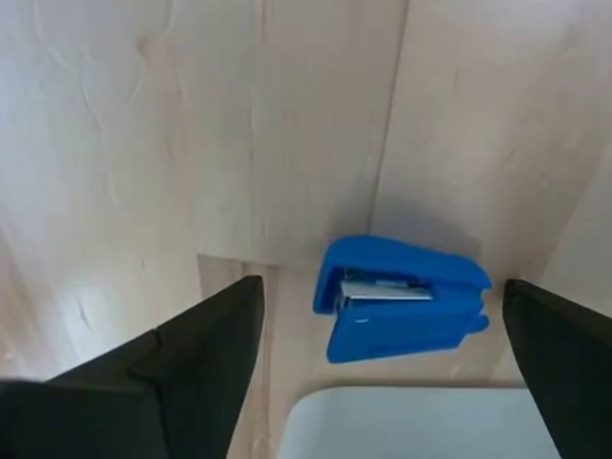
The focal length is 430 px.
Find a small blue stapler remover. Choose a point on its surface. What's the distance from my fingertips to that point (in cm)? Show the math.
Where the fingertips would meet: pixel (389, 296), depth ≈ 10.9 cm
Small blue stapler remover: pixel (399, 290), depth ≈ 9.0 cm
Ahead = object depth - fingertip depth = 9.0 - 10.9 = -1.9 cm
Right of the fingertips ≈ 0.0 cm
Down from the fingertips ≈ -0.4 cm
Distance = sqrt(ahead^2 + right^2 + down^2) = sqrt((-1.9)^2 + 0.0^2 + (-0.4)^2) = 1.9 cm
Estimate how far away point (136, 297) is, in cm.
12.4
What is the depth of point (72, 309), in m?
0.13
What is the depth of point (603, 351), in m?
0.07
